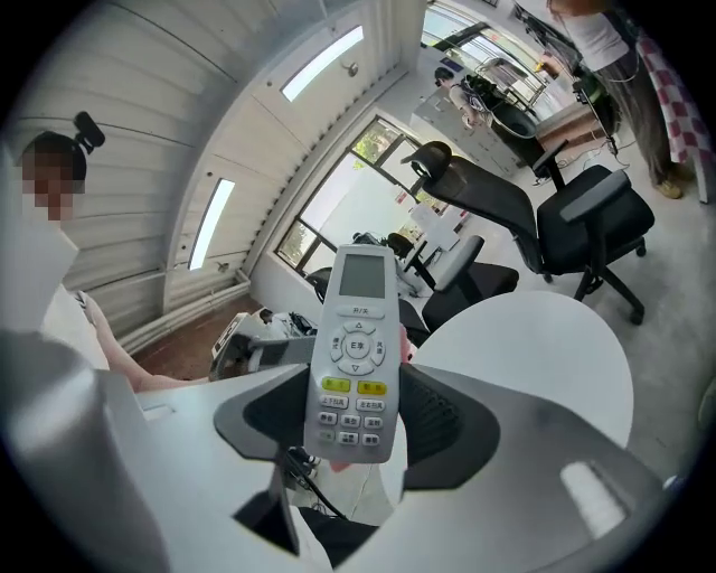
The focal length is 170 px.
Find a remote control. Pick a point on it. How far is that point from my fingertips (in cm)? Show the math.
Where the fingertips would meet: at (345, 362), depth ≈ 10.7 cm
Remote control: at (351, 403), depth ≈ 9.3 cm
Ahead = object depth - fingertip depth = 9.3 - 10.7 = -1.4 cm
Right of the fingertips ≈ 0.4 cm
Down from the fingertips ≈ 2.3 cm
Straight-line distance = √(ahead² + right² + down²) = √((-1.4)² + 0.4² + 2.3²) = 2.7 cm
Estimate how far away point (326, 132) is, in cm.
238.5
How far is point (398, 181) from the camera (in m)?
2.76
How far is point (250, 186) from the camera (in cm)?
200.0
